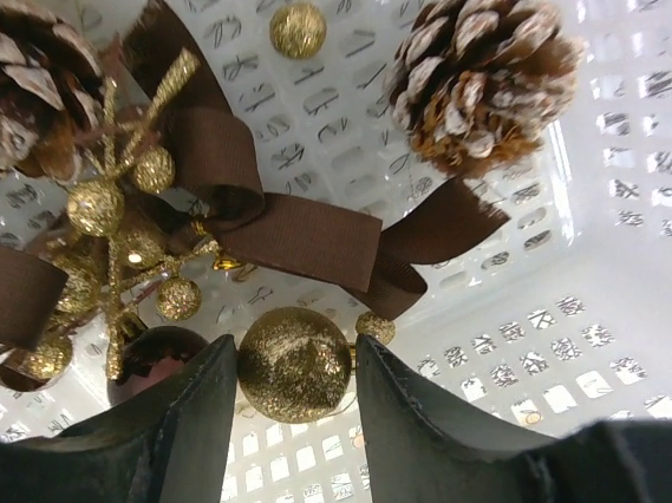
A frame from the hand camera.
From the camera's perspective, is 'to the right of the frosted pine cone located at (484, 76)' a wrong description of where the gold glitter bauble located at (295, 360) is? yes
Suppose the image is cut in two down the middle and only the right piece is saved. Is the frosted pine cone in the saved piece? yes
If a waterline drawn on the image rose steadily from its bottom edge, which of the gold glitter bauble located at (295, 360) or the frosted pine cone would it reach first? the gold glitter bauble
